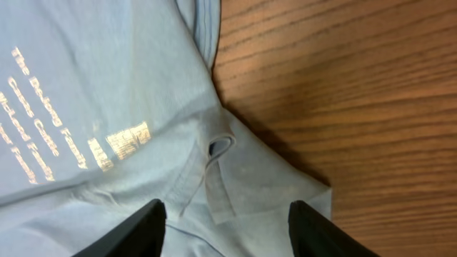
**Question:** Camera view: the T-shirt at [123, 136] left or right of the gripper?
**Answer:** Hmm, left.

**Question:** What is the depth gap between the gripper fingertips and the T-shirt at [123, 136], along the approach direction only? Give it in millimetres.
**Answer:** 99 mm from the fingertips.

